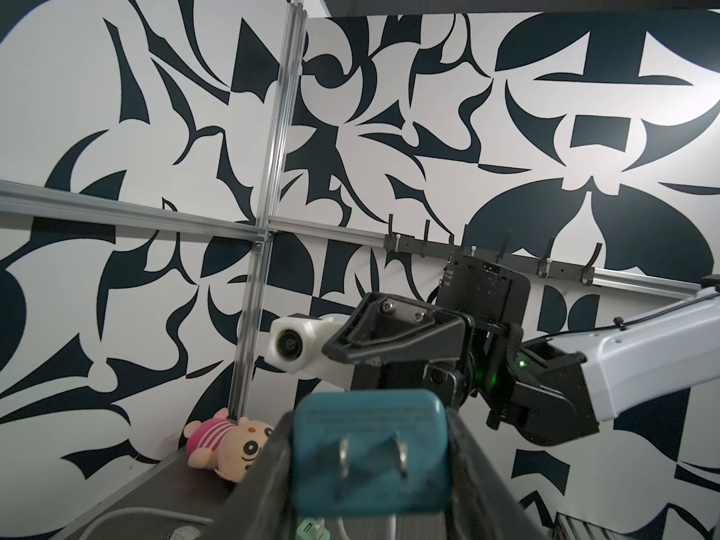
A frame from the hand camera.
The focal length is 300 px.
How far off is the spot at pixel (718,58) from whoever took this picture?
526 millimeters
Please tell me the depth of the spot at pixel (462,143) as seen from the camera.
653 millimeters
From where this photo was taken, how far away is the spot at pixel (119,61)?
412 millimeters
camera to the spot at pixel (493,497) longer than camera to the spot at pixel (663,205)? Answer yes or no.
no
Let me check the distance from the spot at pixel (493,497) to the spot at pixel (718,58).
881 millimeters
How much distance lies between the spot at pixel (462,143) and the spot at pixel (628,496), point to point?
720 millimeters
